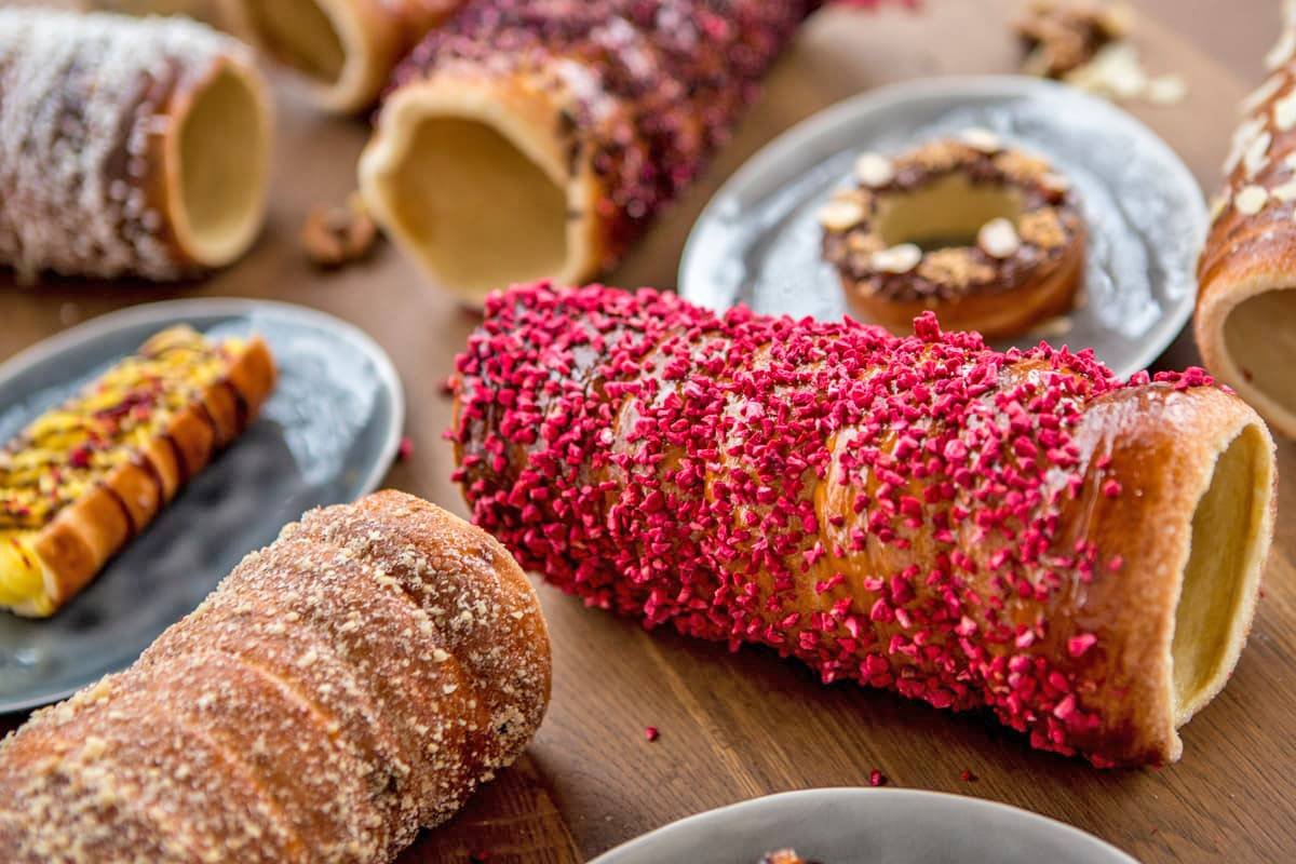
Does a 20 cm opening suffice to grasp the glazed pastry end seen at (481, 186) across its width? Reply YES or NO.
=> YES.
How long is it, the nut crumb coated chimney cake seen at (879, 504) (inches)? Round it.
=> 9
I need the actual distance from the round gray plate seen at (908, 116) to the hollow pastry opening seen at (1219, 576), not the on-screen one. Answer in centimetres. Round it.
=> 28
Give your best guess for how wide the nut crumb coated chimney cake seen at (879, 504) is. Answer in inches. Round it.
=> 4
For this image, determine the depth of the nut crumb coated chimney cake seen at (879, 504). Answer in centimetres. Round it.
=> 53
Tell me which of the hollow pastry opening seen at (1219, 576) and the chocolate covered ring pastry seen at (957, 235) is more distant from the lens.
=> chocolate covered ring pastry
